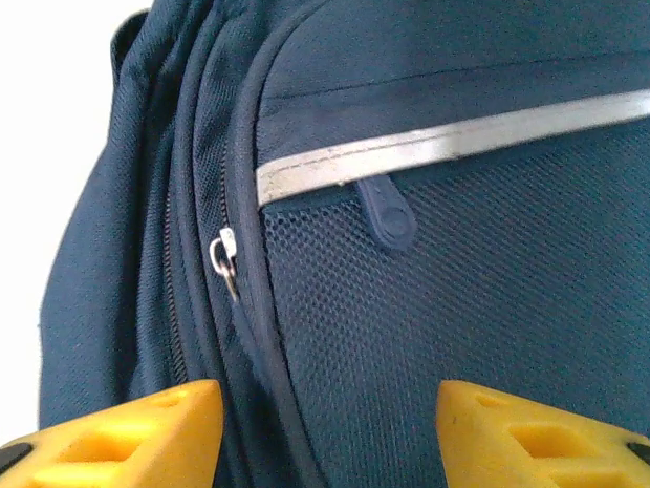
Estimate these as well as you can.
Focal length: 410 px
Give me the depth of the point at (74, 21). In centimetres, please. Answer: 15.1
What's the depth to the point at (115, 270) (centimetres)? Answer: 11.1
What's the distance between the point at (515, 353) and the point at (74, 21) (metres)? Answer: 0.190
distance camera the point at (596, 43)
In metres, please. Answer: 0.140
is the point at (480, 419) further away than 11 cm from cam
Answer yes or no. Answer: no
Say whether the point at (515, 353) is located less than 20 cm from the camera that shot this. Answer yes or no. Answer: yes
